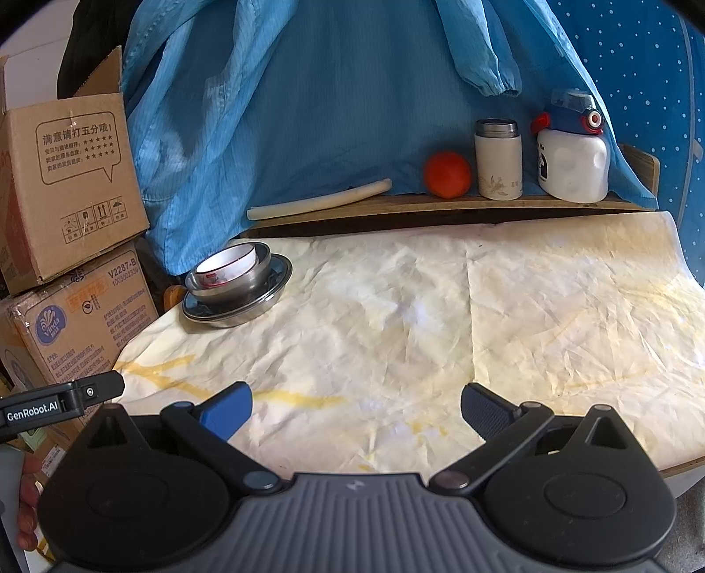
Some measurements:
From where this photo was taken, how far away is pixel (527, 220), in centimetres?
~44.1 centimetres
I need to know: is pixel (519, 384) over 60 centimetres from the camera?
no
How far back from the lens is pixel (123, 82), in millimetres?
~285 millimetres
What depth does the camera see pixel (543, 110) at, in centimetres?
~36.5 centimetres
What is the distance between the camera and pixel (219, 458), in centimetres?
~6.2 centimetres
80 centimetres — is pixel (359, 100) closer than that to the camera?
yes
